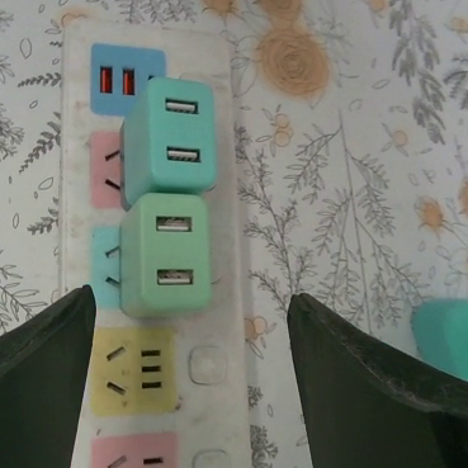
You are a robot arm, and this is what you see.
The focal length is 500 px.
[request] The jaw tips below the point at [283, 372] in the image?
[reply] No.
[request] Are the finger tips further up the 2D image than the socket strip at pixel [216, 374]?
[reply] Yes.
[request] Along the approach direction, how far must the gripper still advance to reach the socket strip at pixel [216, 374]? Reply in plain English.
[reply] The approach depth from the fingertips to the socket strip at pixel [216, 374] is about 0.9 centimeters.
